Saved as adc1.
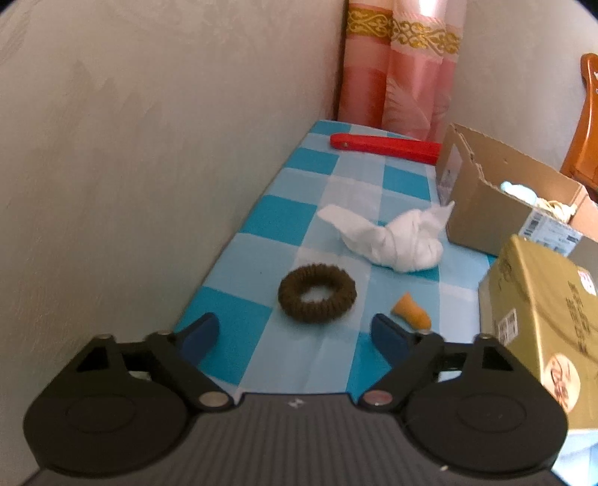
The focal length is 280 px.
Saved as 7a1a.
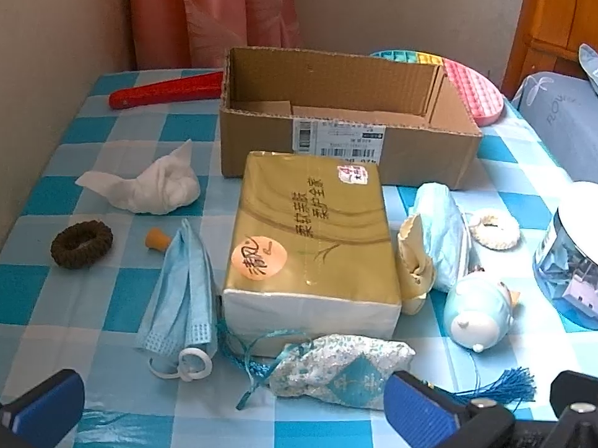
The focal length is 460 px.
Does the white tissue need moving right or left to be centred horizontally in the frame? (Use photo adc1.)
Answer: left
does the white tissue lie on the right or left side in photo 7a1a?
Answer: left
